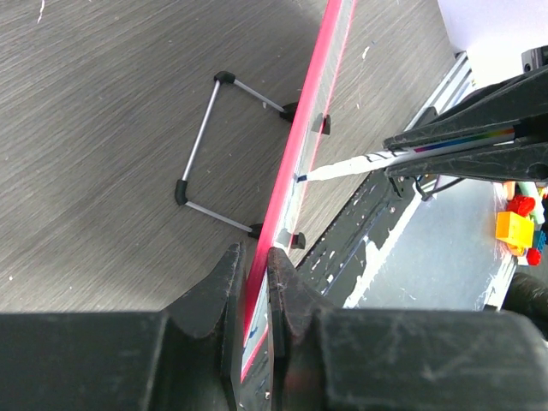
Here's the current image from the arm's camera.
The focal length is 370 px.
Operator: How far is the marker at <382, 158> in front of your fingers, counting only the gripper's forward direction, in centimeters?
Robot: 8 centimeters.
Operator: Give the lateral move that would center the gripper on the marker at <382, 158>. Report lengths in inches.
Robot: 3 inches to the right.
